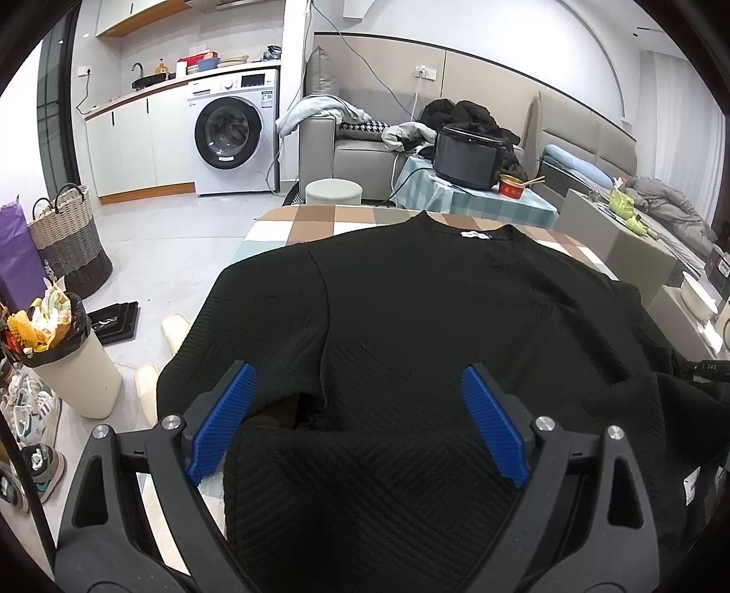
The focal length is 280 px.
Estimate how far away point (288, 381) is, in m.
0.171
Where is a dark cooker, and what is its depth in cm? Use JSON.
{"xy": [466, 155], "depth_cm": 96.1}
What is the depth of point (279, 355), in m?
0.208
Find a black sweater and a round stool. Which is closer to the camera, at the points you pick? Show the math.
Black sweater: pixel (410, 319), depth: about 26.4 cm
Round stool: pixel (333, 192), depth: about 138.6 cm
Comparison: 26.4 < 138.6
Answer: black sweater
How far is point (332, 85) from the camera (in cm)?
168.6
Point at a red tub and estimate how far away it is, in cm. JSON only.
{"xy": [511, 185], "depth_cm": 101.6}
